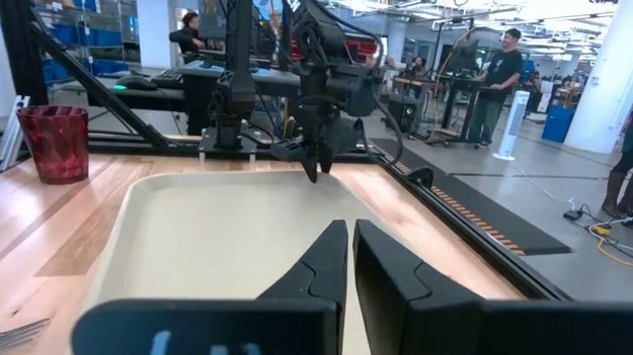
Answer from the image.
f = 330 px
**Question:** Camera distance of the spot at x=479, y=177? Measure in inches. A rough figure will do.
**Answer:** roughly 139 in

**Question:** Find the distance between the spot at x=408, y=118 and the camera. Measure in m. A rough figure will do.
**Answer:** roughly 5.07 m

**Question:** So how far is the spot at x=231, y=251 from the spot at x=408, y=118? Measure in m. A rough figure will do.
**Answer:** roughly 5.02 m

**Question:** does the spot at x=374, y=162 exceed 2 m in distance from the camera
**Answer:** no

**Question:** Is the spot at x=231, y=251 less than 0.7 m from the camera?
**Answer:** yes

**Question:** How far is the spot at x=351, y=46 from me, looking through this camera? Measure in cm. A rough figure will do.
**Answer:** roughly 55 cm

